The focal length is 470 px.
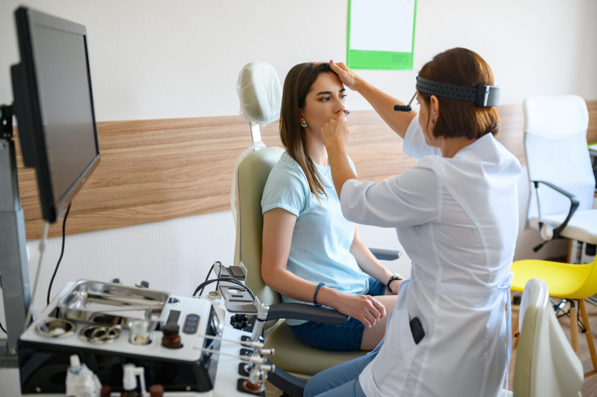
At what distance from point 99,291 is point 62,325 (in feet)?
0.43

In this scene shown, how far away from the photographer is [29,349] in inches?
30.0

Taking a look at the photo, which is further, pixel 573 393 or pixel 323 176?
pixel 323 176

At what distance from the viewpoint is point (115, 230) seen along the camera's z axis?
1.72m

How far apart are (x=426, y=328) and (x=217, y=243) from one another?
3.81 feet

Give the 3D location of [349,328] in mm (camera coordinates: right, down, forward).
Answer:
(152, 387, 1404)

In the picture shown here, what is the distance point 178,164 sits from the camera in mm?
1820

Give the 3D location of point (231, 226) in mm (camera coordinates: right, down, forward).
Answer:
(-291, 121, 2027)

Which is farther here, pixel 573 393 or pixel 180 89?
pixel 180 89

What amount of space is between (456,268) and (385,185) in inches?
9.2

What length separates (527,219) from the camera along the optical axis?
9.18 feet

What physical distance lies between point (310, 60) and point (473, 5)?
1129mm

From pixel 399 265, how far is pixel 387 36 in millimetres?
1261

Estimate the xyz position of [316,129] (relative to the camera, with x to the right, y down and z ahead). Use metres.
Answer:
(0.06, -0.22, 1.52)

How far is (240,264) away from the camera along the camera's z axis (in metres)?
1.39

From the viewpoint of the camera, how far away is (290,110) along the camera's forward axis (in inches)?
59.8

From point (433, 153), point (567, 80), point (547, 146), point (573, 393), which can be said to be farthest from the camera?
point (567, 80)

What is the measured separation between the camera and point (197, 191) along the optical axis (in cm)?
189

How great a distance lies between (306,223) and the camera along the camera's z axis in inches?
58.4

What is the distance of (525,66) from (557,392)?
2.47 meters

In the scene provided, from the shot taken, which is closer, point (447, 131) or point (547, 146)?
point (447, 131)

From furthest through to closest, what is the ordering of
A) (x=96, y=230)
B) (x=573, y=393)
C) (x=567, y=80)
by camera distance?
(x=567, y=80) → (x=96, y=230) → (x=573, y=393)

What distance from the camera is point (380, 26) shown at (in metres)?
2.27
